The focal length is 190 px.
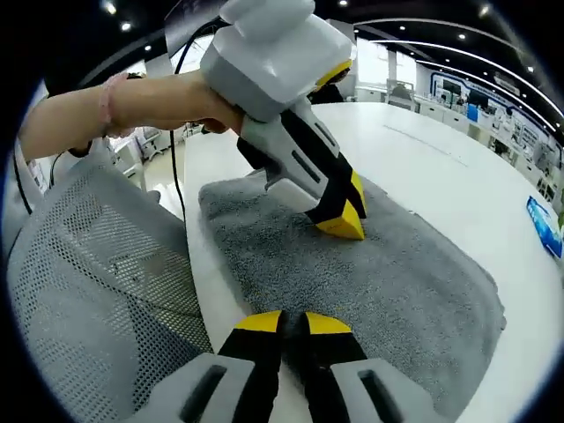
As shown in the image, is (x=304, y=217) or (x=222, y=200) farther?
(x=222, y=200)

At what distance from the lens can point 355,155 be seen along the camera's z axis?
30.7cm

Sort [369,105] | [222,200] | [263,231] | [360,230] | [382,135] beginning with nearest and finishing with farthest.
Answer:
[360,230] < [263,231] < [222,200] < [382,135] < [369,105]

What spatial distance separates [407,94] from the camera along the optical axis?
1679mm

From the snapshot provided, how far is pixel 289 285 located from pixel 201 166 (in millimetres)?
325

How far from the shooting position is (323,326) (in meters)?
0.08

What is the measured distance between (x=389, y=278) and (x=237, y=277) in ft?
0.41

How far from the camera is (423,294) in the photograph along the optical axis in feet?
0.39

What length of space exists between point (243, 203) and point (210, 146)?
330 millimetres

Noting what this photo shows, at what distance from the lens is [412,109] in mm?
1759

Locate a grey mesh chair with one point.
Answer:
[97, 291]

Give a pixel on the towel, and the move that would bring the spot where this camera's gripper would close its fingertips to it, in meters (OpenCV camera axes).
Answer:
[397,282], offset (0.077, -0.007, 0.002)

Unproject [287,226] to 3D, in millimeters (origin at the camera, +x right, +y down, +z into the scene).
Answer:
(-2, 3, 177)

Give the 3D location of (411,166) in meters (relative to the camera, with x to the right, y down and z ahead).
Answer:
(0.223, -0.105, 0.274)

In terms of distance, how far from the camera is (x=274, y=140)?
0.10 m

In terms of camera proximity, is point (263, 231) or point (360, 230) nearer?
point (360, 230)

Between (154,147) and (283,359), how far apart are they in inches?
183.67

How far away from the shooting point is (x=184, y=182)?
0.986 feet

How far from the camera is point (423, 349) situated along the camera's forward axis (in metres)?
0.09
